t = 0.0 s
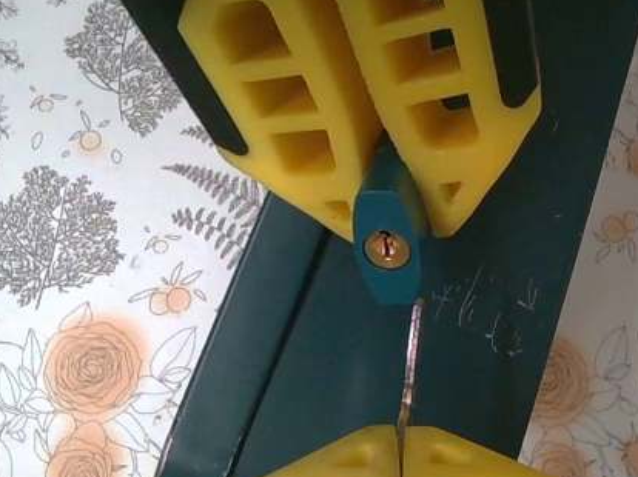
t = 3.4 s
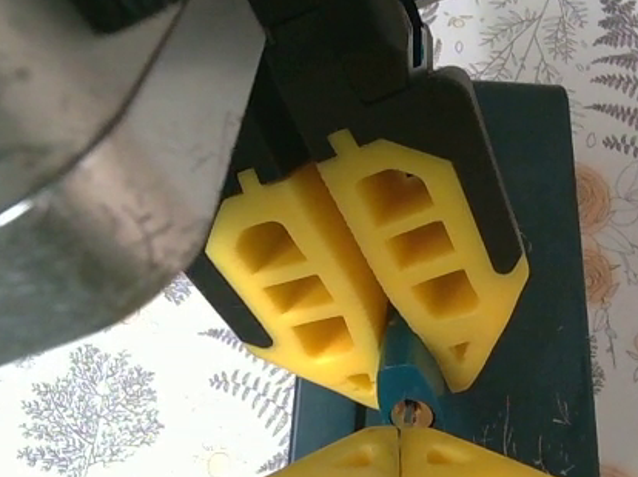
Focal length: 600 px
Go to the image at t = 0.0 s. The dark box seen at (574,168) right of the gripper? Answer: yep
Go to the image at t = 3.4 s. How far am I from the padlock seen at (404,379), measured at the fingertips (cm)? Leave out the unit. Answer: 2.1
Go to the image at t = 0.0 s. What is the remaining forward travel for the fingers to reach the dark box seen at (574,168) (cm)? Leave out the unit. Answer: 7.9
